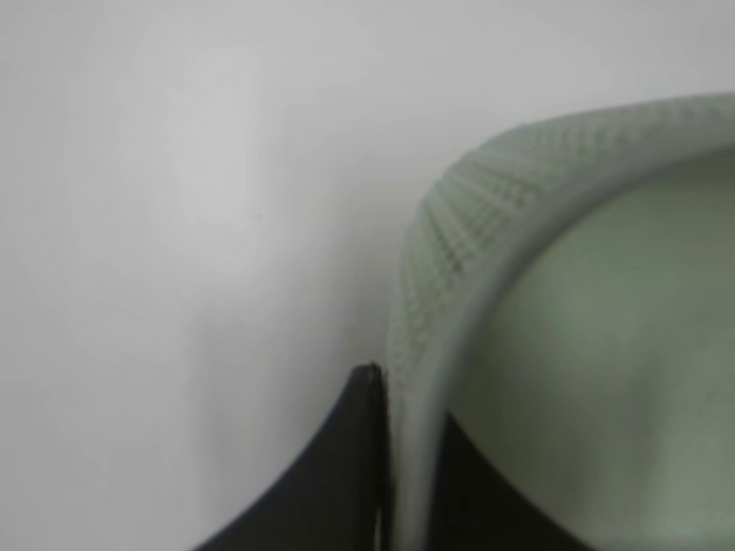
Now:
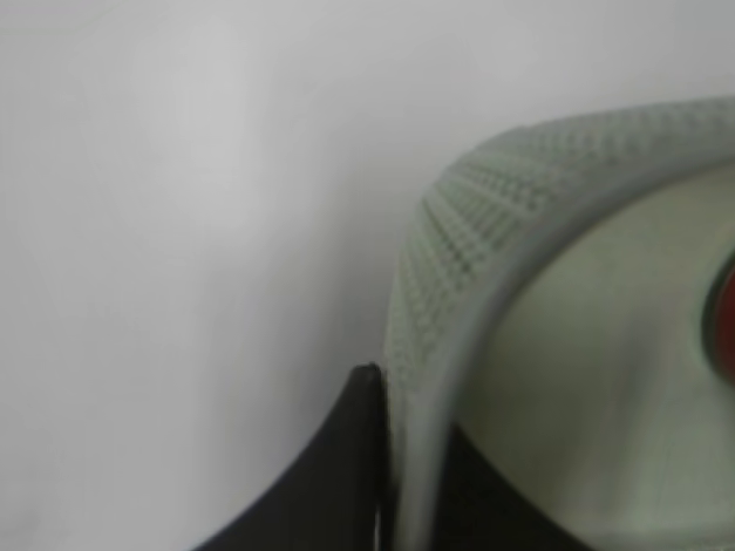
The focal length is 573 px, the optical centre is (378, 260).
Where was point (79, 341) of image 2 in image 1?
[18, 342]
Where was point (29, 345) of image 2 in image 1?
out of view
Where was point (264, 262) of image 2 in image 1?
[222, 234]
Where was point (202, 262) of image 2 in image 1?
[150, 239]
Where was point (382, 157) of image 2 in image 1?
[347, 102]
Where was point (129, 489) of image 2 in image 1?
[90, 514]
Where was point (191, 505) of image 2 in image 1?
[163, 530]
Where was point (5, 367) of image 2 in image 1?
out of view
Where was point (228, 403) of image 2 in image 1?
[195, 404]
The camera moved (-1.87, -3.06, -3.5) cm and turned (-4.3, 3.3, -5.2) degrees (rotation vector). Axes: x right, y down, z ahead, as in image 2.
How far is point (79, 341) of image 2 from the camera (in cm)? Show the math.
In image 1: (18, 342)
Lens distortion: small
Without the rotation = (18, 342) rotated by (4.3, -3.3, 5.2) degrees = (-32, 265)
Parallax in x = -32 - 79 = -111 px
Pixels from centre = -32 - 378 = -410 px
Depth = (focal length × move right - pixels from centre × move ahead) / parallax = (573 × (-1.87) - (-410) × (-3.5)) / (-111) = (-1071.51 - 1435) / (-111) = -2506.51 / (-111) = 22.6 cm
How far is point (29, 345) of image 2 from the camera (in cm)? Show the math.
In image 1: out of view, so can't triangulate
Depth ≈ 22.6 cm
